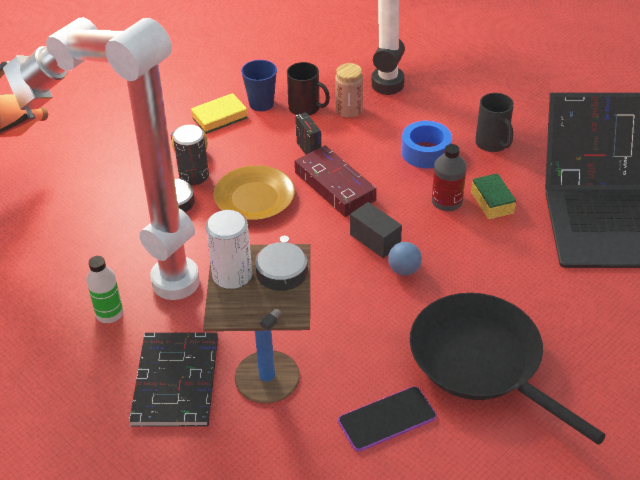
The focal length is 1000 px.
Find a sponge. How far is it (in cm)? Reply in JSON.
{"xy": [219, 113], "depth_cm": 231.5}
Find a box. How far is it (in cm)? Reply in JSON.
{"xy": [335, 180], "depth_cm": 212.9}
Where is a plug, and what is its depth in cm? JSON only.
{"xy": [270, 319], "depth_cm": 155.8}
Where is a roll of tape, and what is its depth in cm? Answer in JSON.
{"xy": [424, 135], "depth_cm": 226.1}
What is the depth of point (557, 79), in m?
2.435
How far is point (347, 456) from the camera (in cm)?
168.7
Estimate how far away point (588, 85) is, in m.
2.415
